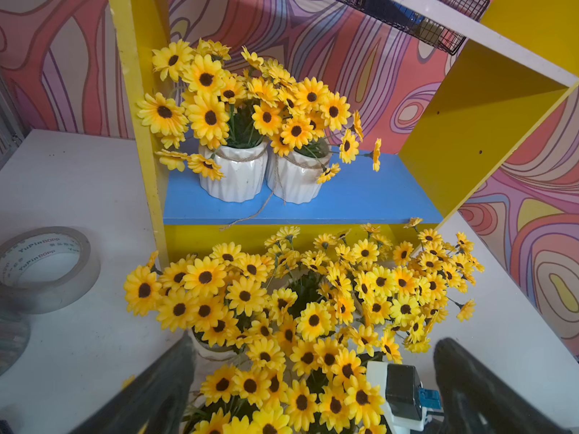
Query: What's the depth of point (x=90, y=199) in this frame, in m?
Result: 0.468 m from the camera.
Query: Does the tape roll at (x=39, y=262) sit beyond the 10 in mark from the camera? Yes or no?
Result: yes
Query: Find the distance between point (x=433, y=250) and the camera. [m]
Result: It's roughly 0.389 m from the lens.
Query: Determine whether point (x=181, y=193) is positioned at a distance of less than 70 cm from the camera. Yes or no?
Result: yes
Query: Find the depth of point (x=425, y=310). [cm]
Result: About 34.4 cm.
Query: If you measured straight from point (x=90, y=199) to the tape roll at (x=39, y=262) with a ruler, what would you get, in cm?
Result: Around 12.4 cm.
